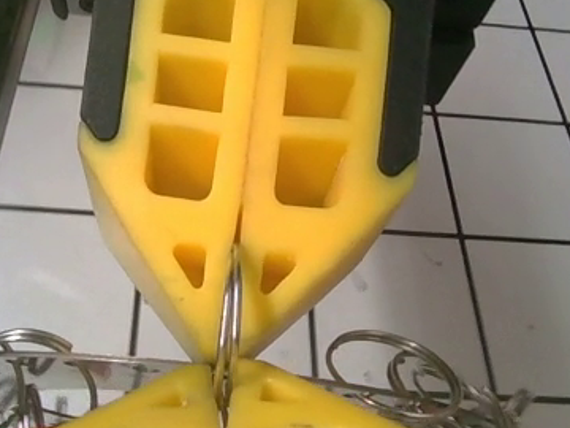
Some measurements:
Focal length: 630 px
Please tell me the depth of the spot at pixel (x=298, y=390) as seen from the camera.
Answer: 83 millimeters
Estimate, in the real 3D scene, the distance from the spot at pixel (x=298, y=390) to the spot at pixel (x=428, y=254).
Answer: 332 millimeters
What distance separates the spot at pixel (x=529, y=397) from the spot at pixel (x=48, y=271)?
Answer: 273 millimeters
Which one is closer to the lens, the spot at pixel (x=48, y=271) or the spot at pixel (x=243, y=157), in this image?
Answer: the spot at pixel (x=243, y=157)
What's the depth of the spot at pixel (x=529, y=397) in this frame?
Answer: 358 millimeters
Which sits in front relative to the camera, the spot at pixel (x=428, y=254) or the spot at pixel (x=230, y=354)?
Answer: the spot at pixel (x=230, y=354)
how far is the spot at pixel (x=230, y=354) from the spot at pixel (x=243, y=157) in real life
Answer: 28 millimeters
